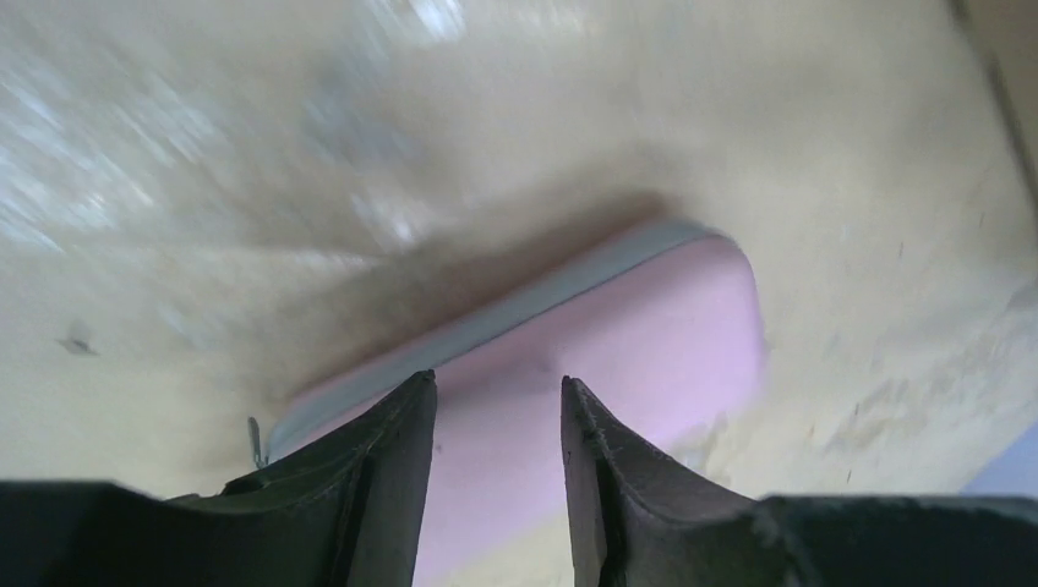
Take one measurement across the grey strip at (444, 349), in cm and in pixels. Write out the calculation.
True size ≈ 16.9 cm
Opposite edges: (268, 440), (691, 223)
Size in the image = sqrt((691 - 268)^2 + (440 - 223)^2) = 475 px
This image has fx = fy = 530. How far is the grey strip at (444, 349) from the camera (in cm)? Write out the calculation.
Distance from the camera = focal length * true size / size in the image = 530 * 16.9 / 475 = 18.9 cm
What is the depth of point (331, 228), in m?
0.157
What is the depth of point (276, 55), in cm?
12.6
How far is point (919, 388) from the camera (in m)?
0.404
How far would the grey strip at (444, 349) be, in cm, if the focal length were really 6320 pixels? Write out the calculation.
Distance from the camera = focal length * true size / size in the image = 6320 * 16.9 / 475 = 224.9 cm
